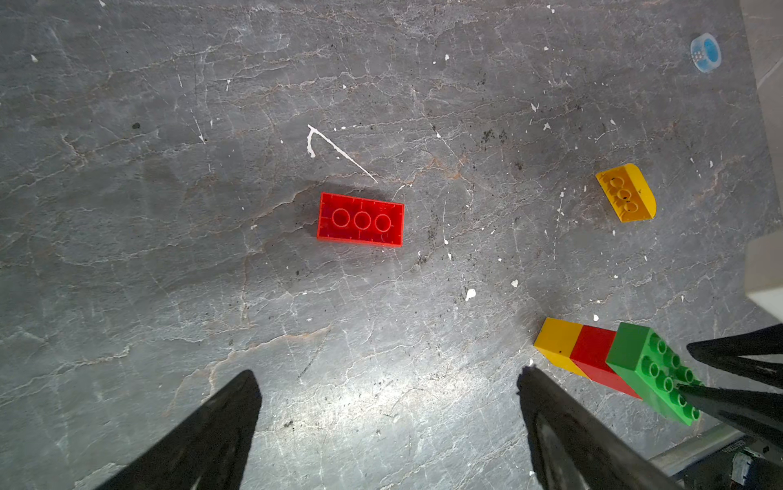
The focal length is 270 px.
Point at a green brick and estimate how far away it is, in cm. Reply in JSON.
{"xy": [642, 359], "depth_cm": 18.0}
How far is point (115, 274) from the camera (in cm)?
17.2
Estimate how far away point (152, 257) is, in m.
0.18
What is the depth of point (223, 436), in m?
0.08
